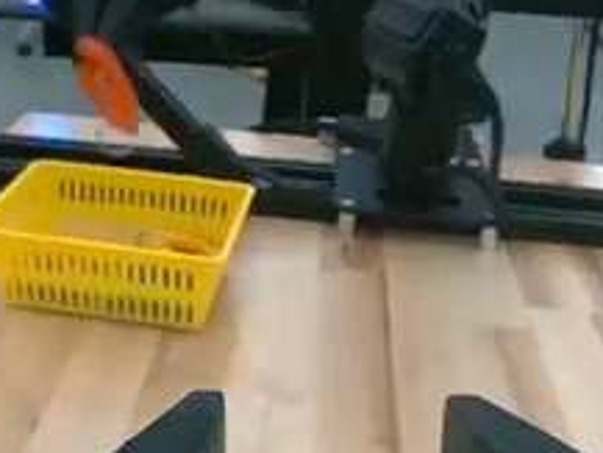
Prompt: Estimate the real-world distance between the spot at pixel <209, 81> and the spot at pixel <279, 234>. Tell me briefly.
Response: About 41.0 cm, straight-line.

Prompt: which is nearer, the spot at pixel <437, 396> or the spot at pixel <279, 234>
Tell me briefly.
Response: The spot at pixel <437, 396> is closer to the camera.

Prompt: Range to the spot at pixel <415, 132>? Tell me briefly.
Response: Depth: 67.3 cm.

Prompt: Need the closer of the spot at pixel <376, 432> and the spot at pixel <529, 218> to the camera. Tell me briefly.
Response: That's the spot at pixel <376, 432>.

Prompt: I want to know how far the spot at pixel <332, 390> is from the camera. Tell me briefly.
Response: Roughly 49.6 cm.

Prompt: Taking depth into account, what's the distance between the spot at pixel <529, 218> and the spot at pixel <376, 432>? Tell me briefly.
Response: 28.8 cm or so.

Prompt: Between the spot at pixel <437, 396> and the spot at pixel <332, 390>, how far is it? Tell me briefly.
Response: The distance is about 6.0 cm.

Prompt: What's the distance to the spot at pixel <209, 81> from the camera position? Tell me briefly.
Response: 103.1 cm or so.

